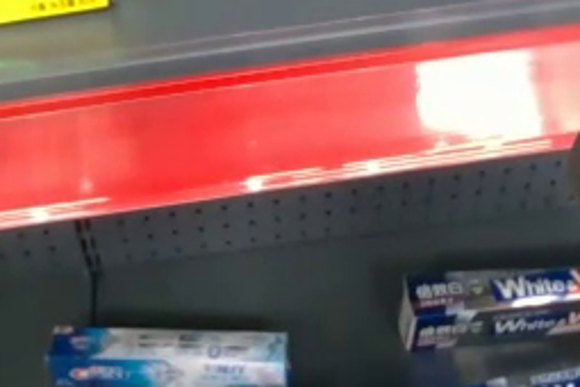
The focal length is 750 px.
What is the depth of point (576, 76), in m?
0.254
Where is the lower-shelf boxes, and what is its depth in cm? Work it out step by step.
Position in the image: (164, 356)
Edges: (48, 357), (287, 363)
Size in pixels = √((287 − 48)² + (363 − 357)²) = 239 px
Actual size ≈ 19.3 cm
Distance = focal length × actual size / size in pixels = 750 × 19.3 / 239 = 60.6 cm
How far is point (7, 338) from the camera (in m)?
0.638
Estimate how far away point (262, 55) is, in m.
0.245
